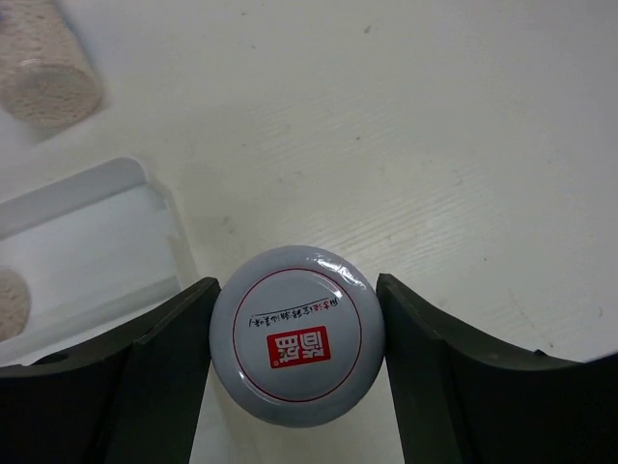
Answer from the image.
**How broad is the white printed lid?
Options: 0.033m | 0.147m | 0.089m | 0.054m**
0.054m

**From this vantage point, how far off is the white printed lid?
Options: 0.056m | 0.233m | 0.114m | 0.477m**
0.114m

